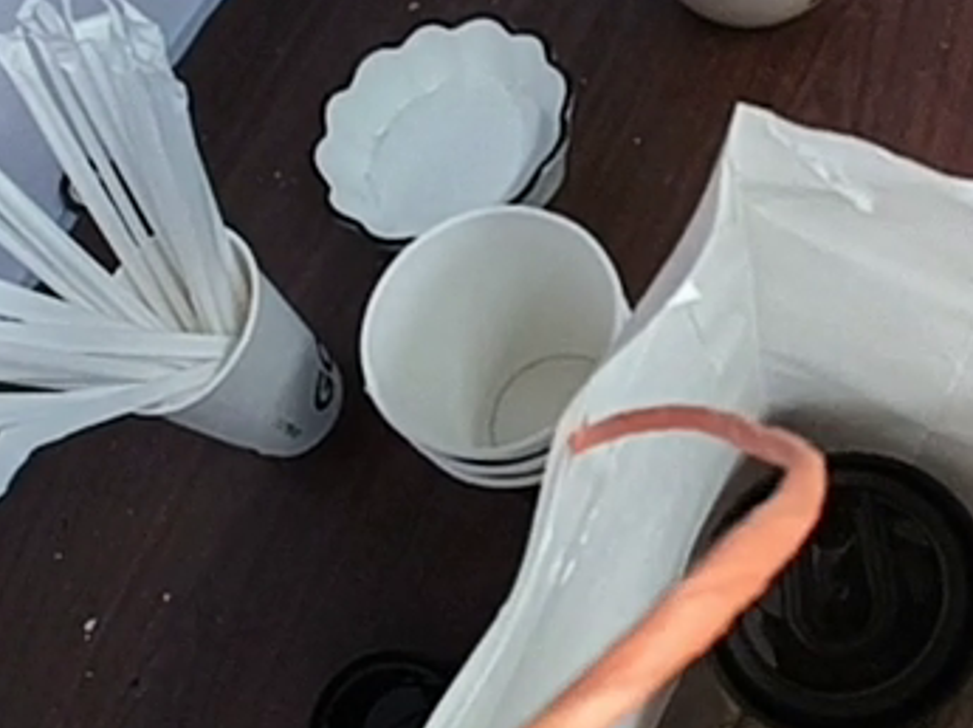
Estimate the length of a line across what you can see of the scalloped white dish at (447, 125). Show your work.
Physical span ≈ 13.7 cm
Edges: (313, 159), (567, 93)
Apparent span = √((567 − 313)² + (159 − 93)²) = 262 px
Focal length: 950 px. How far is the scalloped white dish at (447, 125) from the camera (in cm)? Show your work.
Distance from the camera = focal length × physical span ÷ apparent span = 950 × 13.7 ÷ 262 = 49.7 cm
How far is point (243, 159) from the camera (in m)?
0.545
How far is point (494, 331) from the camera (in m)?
0.367
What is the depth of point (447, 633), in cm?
40.8
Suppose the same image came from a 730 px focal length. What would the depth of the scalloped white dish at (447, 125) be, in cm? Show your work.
Distance from the camera = focal length × physical span ÷ apparent span = 730 × 13.7 ÷ 262 = 38.2 cm
